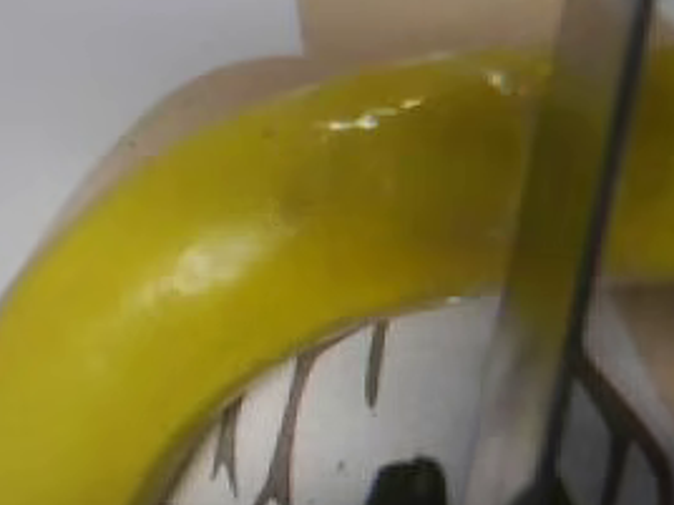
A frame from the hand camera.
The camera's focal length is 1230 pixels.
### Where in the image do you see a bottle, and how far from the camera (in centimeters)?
Not in frame

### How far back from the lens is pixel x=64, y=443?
16.1 cm

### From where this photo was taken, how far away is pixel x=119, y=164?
19.3 cm

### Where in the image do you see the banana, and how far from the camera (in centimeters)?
x=265, y=252, 15.8 cm

